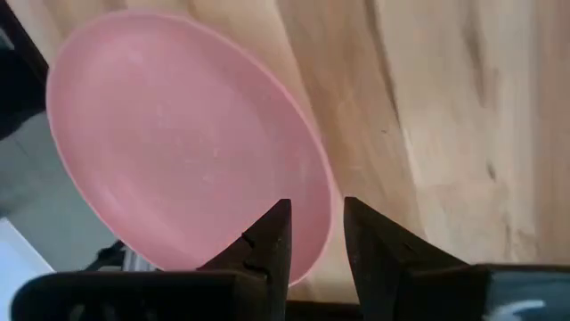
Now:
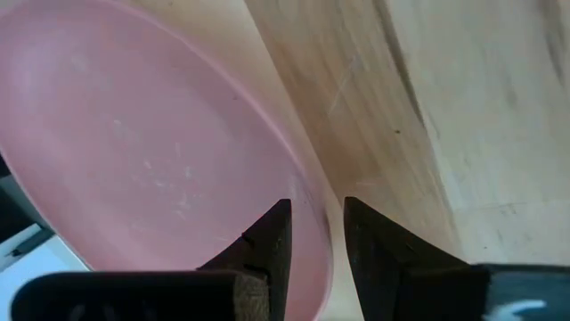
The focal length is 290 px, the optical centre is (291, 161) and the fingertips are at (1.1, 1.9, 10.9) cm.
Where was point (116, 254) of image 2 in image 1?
[136, 221]
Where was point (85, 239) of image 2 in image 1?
[110, 206]
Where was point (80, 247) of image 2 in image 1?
[104, 214]
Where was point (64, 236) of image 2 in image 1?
[92, 204]
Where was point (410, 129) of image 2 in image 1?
[392, 130]
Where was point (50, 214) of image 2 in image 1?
[83, 185]
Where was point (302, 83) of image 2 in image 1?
[321, 93]
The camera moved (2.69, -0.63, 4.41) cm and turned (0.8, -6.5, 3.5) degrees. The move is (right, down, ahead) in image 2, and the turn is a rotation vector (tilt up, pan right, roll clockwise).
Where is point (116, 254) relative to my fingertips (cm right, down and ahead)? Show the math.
Same point in image 1: (136, 221)
Lens distortion: small
With the camera's turn undone = (136, 221) rotated by (-0.8, 6.5, -3.5) degrees = (179, 230)
Parallax in x = 179 - 116 = 63 px
Pixels from centre = 179 - 291 = -112 px
Depth = (focal length × move right - pixels from centre × move ahead) / parallax = (290 × 2.69 - (-112) × 4.41) / 63 = (780.1 - (-493.92)) / 63 = 1274.02 / 63 = 20.2 cm
Right of the camera ≈ -12.4 cm
Down from the camera ≈ 6.5 cm
From the fingertips = (right, down, depth) - fingertips = (-12.4, 6.5, 20.2) - (1.1, 1.9, 10.9) = (-13.5, 4.6, 9.3) cm
Between the fingers? no
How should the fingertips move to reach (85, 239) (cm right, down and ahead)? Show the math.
Same point in image 1: (110, 206)
Lens distortion: small
With the camera's turn undone = (110, 206) rotated by (-0.8, 6.5, -3.5) degrees = (155, 217)
Parallax in x = 155 - 85 = 70 px
Pixels from centre = 155 - 291 = -136 px
Depth = (focal length × move right - pixels from centre × move ahead) / parallax = (290 × 2.69 - (-136) × 4.41) / 70 = (780.1 - (-599.76)) / 70 = 1379.86 / 70 = 19.7 cm
Right of the camera ≈ -14.2 cm
Down from the camera ≈ 5.3 cm
From the fingertips = (right, down, depth) - fingertips = (-14.2, 5.3, 19.7) - (1.1, 1.9, 10.9) = (-15.3, 3.4, 8.8) cm
Between the fingers? no
